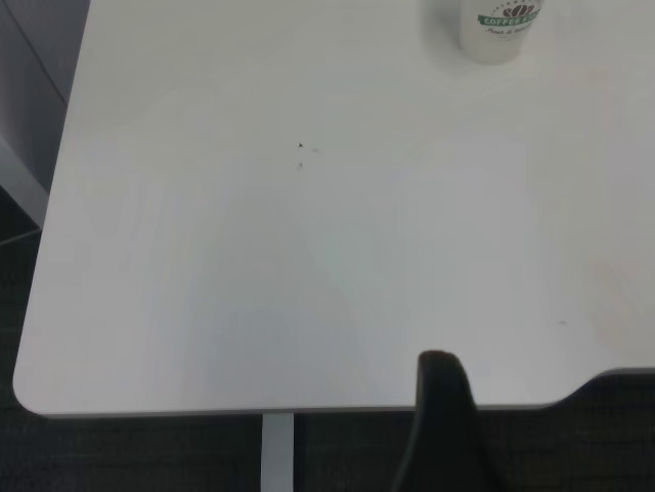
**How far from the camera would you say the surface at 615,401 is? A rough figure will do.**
Around 1.22 metres

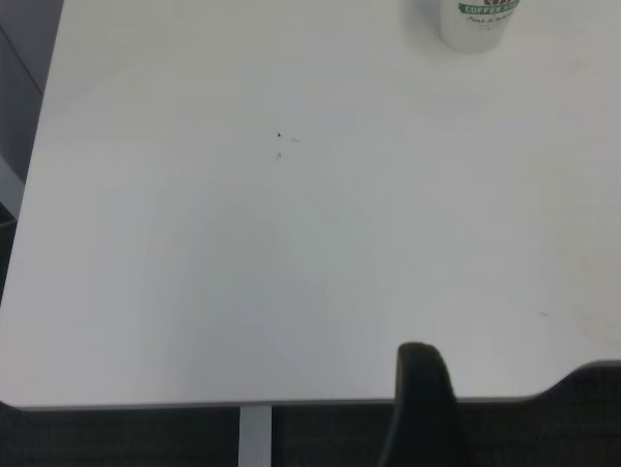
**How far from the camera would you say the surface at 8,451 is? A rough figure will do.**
Around 1.22 metres

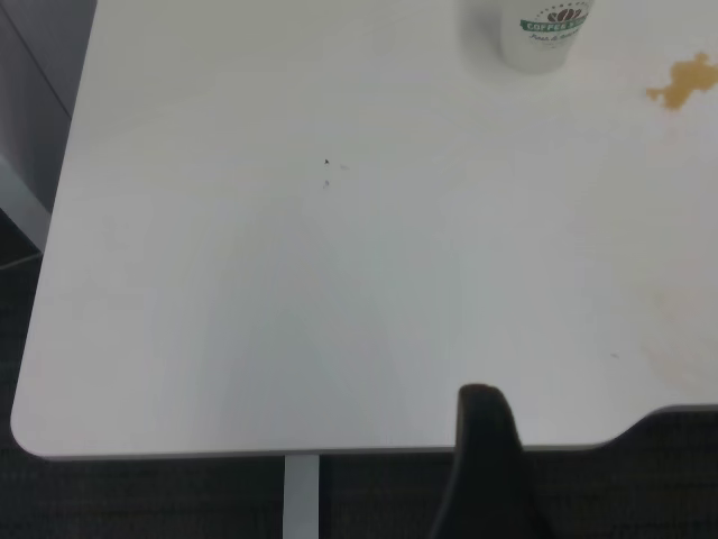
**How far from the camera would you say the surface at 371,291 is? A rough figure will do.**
Around 0.52 metres

